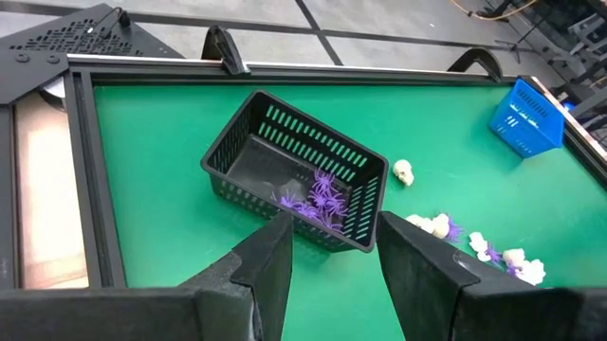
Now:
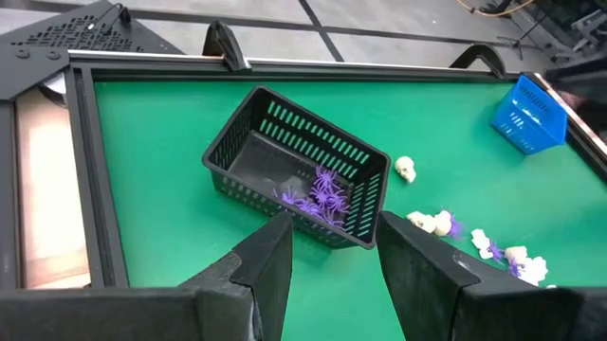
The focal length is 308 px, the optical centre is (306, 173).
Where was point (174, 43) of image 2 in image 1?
[174, 46]
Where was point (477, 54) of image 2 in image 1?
[474, 58]
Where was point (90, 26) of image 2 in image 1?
[89, 30]
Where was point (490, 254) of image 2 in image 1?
[488, 257]
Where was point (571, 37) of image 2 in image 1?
[568, 41]
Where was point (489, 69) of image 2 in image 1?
[487, 73]
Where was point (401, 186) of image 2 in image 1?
[399, 189]
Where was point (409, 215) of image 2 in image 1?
[407, 218]
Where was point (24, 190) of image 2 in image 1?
[22, 194]
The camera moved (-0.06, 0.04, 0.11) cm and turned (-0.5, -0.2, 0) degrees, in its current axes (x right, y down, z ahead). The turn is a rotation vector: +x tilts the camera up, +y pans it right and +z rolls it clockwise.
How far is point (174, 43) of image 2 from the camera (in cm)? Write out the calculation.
Same point in image 1: (174, 46)
Lens distortion: small
With the camera's turn undone = (174, 46) rotated by (0.5, 0.2, 0) degrees = (175, 43)
Disparity in x = 175 − 174 = 1 px, too small to triangulate
Depth by eye ≈ 146.5 cm
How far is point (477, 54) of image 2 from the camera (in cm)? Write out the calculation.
Same point in image 1: (474, 58)
Lens distortion: small
With the camera's turn undone = (474, 58) rotated by (0.5, 0.2, 0) degrees = (476, 55)
Disparity in x = 476 − 477 = -1 px, too small to triangulate
Depth by eye ≈ 67.3 cm
